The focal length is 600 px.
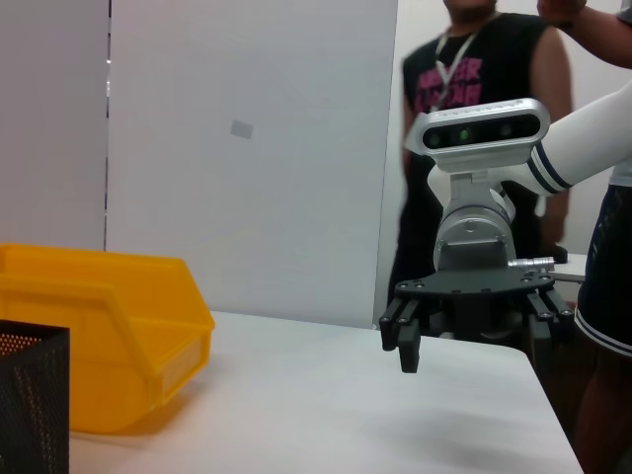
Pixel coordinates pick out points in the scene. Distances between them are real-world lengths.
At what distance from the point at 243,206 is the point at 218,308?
158mm

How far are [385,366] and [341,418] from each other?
0.16m

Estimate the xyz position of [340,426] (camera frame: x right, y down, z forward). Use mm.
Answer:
(27, 162, 525)

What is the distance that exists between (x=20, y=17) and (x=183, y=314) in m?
0.41

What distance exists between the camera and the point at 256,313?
888 millimetres

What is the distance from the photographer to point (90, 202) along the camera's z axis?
870 mm

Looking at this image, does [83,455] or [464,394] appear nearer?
[83,455]

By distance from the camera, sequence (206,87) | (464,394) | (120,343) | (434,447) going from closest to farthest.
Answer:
(120,343) < (434,447) < (464,394) < (206,87)

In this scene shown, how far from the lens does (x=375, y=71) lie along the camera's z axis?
2.699ft

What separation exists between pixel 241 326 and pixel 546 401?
1.268ft

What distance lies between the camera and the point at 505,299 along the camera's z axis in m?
0.41

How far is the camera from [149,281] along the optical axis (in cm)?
57.3

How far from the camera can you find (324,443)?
0.49m

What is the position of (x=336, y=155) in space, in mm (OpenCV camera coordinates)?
(37, -118, 842)

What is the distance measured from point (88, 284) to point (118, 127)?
0.51m

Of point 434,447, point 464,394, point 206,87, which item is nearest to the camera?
point 434,447

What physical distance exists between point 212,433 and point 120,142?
1.780 ft

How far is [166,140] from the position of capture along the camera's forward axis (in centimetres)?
88.6

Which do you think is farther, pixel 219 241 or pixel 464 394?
pixel 219 241

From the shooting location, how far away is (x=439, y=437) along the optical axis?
51.6cm

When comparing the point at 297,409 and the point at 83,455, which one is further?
the point at 297,409

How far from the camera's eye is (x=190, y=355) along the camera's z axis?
1.705ft

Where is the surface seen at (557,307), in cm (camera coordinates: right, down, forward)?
(15.8, 4.3, 38.6)
